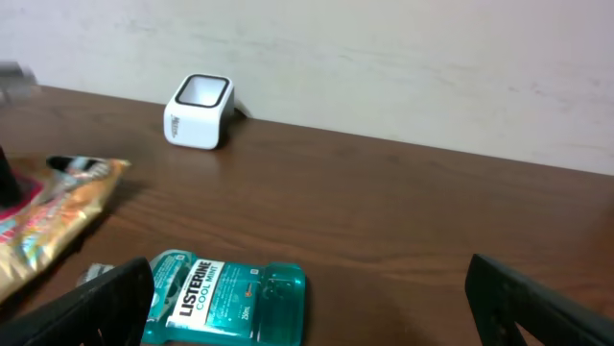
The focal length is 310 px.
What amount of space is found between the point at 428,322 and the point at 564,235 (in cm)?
26.4

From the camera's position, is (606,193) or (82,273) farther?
(606,193)

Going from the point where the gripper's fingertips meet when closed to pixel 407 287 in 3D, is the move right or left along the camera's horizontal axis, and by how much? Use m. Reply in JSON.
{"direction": "right", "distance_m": 0.100}

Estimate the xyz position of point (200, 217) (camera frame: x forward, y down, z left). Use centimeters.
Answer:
(35.3, 5.2, 11.7)

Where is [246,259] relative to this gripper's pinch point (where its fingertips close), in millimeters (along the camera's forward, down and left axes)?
(213, 52, 57)

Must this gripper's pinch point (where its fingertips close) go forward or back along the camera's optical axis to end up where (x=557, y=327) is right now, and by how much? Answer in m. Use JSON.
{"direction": "back", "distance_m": 0.033}

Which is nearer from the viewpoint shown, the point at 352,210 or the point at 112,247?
the point at 112,247

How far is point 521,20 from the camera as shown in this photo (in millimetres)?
469

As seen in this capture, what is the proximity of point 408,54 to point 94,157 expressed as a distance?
1.655ft

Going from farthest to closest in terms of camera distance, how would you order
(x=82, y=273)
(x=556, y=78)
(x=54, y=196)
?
1. (x=556, y=78)
2. (x=54, y=196)
3. (x=82, y=273)

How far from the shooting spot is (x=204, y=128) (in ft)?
1.523

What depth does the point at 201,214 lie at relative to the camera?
358 millimetres

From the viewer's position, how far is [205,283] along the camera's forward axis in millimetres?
236

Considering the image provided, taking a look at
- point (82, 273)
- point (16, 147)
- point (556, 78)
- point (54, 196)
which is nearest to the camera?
point (82, 273)

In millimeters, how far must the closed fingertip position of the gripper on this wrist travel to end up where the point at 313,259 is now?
231

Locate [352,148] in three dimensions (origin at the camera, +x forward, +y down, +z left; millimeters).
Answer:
(544, -40, -84)

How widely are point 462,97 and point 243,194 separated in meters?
0.408

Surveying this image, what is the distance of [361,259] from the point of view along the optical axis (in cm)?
32.4

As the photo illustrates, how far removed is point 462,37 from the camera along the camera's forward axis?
490mm

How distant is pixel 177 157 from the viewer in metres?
0.459

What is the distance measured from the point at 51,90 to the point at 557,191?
37.23 inches

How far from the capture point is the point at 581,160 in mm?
558

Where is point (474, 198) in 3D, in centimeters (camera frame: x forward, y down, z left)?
(44.9, 3.9, -24.7)

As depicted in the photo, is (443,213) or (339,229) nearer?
(339,229)

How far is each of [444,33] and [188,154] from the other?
1.449 feet

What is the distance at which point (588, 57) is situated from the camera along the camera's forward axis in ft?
1.577

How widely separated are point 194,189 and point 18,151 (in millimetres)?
261
